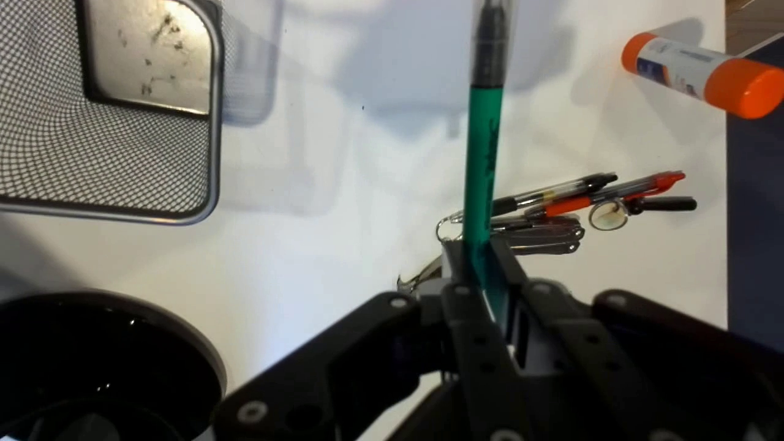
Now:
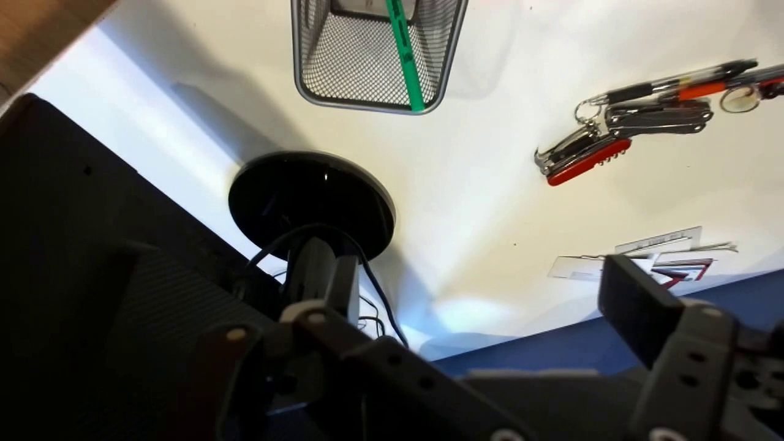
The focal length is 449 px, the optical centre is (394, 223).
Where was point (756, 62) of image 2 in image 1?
[615, 176]
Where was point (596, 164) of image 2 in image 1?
hidden
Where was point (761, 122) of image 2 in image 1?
[631, 239]
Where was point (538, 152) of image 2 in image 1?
[400, 280]
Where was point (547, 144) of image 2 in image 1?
[410, 271]
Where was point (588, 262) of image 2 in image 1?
hidden
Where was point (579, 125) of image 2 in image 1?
[444, 247]
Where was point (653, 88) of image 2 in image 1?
[517, 203]
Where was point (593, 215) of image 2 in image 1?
hidden
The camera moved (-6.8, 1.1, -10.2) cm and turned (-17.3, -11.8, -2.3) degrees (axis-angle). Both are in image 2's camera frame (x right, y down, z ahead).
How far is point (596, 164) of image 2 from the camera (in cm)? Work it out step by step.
Match in image 1: hidden, so can't triangulate
Depth by eye ~ 47.3 cm
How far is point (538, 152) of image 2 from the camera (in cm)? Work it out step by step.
Match in image 1: (400, 280)
Lens distortion: small
Without the rotation = (400, 280) rotated by (17.3, 11.8, 2.3) degrees = (496, 145)
Shift in x = 496 - 538 = -42 px
Pixels from centre = 496 - 394 = 102 px
Depth = (focal length * move right - pixels from centre * move ahead) / shift = (449 * (-6.8) - 102 * (-10.2)) / (-42) = (-3053.2 - (-1040.4)) / (-42) = -2012.8 / (-42) = 47.9 cm
